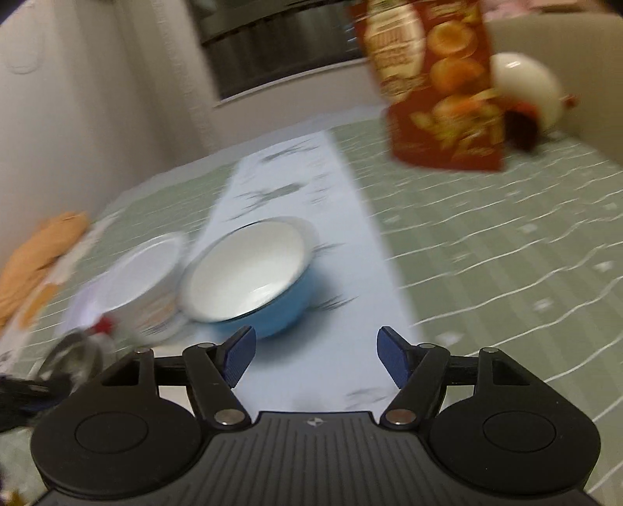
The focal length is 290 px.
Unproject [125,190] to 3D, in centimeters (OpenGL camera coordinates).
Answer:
(-123.9, 47.6, -156.2)

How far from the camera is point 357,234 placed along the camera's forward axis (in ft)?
1.205

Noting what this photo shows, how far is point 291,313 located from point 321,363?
4.9 cm

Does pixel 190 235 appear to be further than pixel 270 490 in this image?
Yes

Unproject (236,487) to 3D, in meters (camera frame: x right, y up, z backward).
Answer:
(-0.013, -0.036, -0.035)

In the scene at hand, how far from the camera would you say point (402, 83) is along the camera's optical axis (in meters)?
0.435

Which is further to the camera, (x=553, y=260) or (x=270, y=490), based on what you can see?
(x=553, y=260)

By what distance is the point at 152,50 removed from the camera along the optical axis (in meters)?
1.536

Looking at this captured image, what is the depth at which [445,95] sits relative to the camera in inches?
15.61

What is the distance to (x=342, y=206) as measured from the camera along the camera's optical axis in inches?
17.34

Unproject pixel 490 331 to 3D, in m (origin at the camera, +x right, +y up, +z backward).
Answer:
(0.143, -0.056, -0.202)

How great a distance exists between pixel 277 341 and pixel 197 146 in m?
2.180

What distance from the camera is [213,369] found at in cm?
7.8

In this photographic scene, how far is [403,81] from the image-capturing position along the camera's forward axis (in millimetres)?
432

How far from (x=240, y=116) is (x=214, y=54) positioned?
23.31 inches

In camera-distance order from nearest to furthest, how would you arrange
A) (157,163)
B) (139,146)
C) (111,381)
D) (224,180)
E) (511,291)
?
(111,381), (511,291), (224,180), (139,146), (157,163)

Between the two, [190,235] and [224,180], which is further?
[224,180]

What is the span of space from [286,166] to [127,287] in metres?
0.479

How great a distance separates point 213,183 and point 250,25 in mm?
1760

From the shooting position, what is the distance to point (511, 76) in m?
0.380

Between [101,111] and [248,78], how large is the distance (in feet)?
3.663

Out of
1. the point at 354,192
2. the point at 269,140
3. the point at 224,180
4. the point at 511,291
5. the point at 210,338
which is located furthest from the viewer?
the point at 269,140

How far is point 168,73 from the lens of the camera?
166.6cm
